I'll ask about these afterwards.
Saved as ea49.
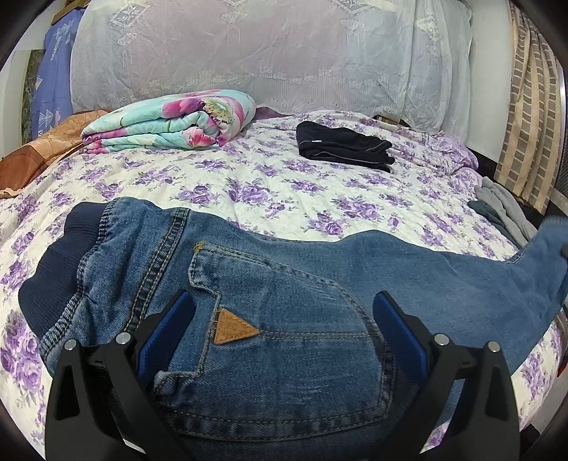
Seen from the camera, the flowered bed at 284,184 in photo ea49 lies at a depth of 319 millimeters.
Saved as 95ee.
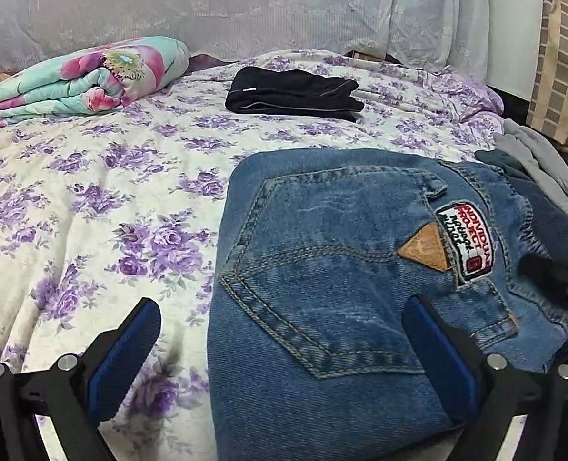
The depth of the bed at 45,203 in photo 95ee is 181 millimeters.
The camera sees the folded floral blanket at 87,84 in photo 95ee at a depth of 375 millimeters.
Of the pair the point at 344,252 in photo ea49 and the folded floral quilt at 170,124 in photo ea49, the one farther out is the folded floral quilt at 170,124 in photo ea49.
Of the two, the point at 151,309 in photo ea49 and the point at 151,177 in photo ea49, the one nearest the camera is the point at 151,309 in photo ea49.
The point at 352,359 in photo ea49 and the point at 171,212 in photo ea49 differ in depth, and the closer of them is the point at 352,359 in photo ea49.
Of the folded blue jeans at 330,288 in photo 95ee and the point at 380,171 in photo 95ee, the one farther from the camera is the point at 380,171 in photo 95ee.
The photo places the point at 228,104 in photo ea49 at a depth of 438 millimeters.
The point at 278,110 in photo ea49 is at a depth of 748 millimeters.
